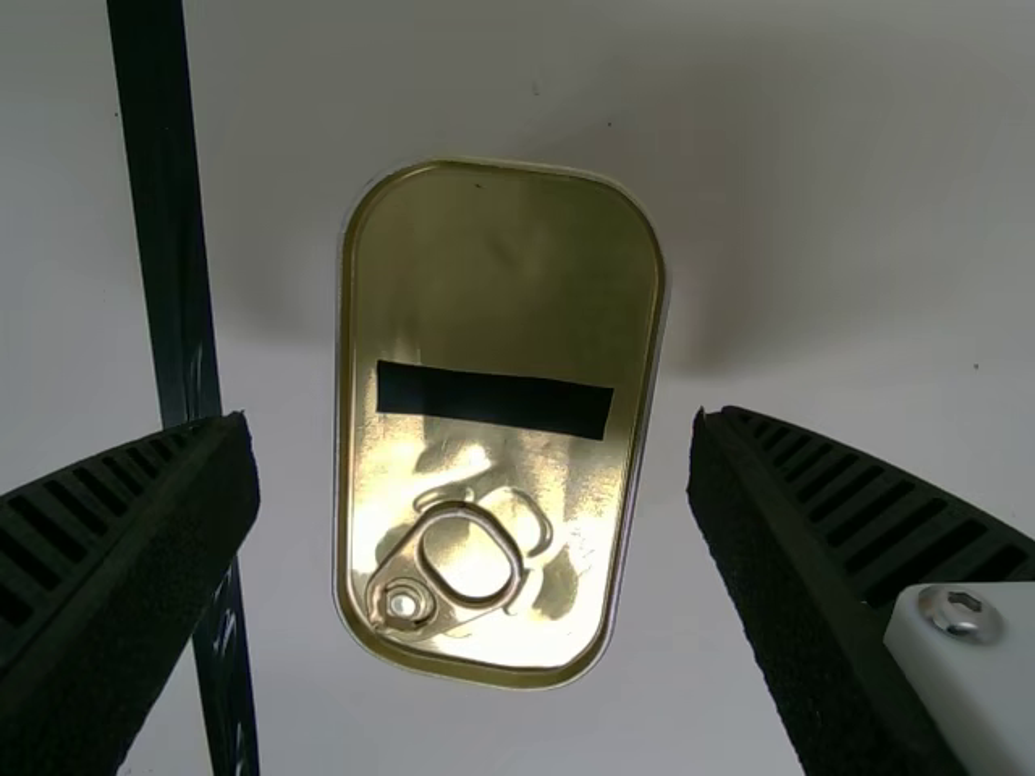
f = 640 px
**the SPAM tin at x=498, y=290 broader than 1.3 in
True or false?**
True

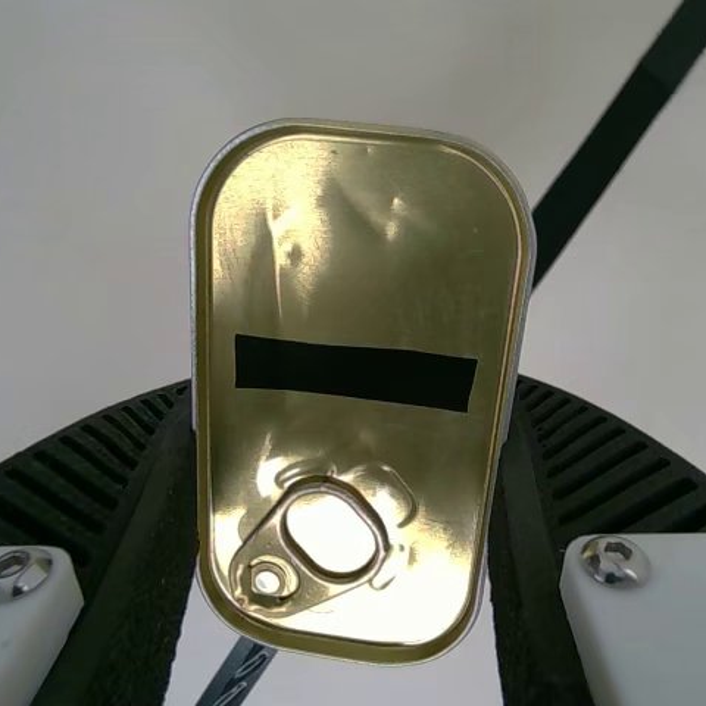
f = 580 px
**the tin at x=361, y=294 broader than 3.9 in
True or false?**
False

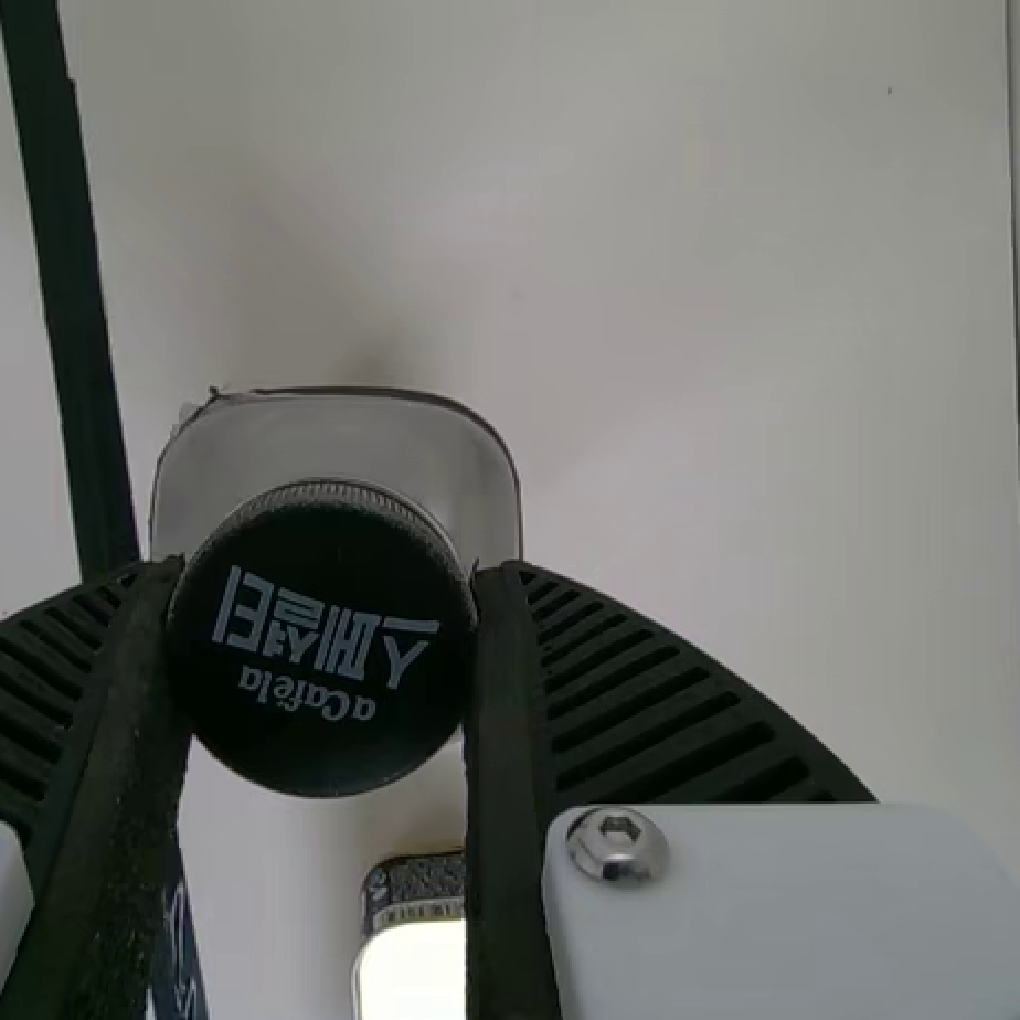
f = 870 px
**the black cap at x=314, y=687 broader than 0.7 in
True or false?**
True

